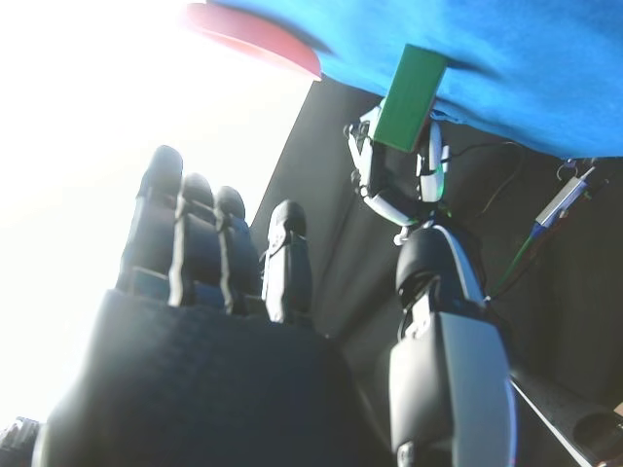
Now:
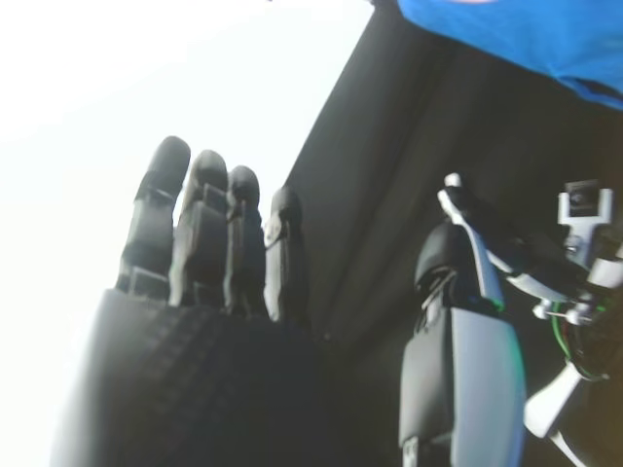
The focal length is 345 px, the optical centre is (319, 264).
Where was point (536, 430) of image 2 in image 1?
hidden
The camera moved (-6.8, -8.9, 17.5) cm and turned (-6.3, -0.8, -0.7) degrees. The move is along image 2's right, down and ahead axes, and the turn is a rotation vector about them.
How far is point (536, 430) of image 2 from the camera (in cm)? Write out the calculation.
Same point in image 1: hidden, so can't triangulate
Depth ≈ 63.4 cm
